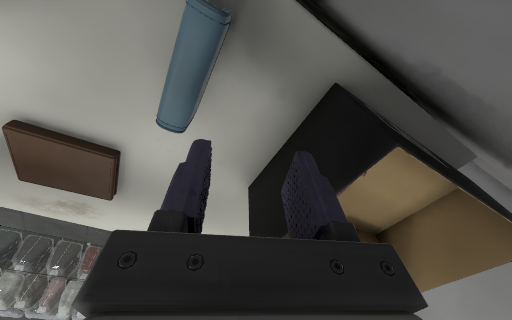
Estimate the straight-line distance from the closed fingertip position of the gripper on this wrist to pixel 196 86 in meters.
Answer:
0.074

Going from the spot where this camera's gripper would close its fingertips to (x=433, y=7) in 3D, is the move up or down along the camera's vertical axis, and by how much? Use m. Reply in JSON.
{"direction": "up", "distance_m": 0.059}

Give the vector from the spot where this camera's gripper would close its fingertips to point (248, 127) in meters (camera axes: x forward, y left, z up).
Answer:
(0.118, 0.006, 0.046)

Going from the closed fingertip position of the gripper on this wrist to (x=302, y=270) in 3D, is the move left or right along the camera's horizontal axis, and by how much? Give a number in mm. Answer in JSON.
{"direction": "right", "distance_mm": 18}

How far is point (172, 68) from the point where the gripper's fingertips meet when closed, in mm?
88

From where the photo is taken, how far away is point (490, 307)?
76.0cm

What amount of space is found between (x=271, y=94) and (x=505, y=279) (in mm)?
1183

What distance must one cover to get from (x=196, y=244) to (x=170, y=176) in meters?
0.258

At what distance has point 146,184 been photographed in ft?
0.994

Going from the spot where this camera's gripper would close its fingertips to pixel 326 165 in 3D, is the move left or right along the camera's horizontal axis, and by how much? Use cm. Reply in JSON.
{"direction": "right", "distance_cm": 6.7}

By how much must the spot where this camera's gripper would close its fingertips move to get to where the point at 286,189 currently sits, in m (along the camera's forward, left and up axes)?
(0.002, -0.024, -0.014)

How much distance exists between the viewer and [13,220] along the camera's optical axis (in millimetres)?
1838

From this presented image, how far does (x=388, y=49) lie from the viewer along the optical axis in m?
0.166

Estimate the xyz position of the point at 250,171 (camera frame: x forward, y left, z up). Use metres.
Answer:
(0.296, 0.008, -0.017)

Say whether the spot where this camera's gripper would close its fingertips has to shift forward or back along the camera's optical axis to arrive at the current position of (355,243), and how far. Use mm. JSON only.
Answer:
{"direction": "back", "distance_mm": 60}

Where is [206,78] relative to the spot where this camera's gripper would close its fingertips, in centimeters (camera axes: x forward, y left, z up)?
(2.6, 3.5, 6.9)

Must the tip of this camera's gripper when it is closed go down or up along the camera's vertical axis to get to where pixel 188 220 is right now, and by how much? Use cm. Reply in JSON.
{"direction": "down", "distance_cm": 1.7}

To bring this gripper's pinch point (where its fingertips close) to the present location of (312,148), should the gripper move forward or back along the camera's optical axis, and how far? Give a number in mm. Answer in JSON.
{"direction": "forward", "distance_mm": 76}

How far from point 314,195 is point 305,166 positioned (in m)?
0.021

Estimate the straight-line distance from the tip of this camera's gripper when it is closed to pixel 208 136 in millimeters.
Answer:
140
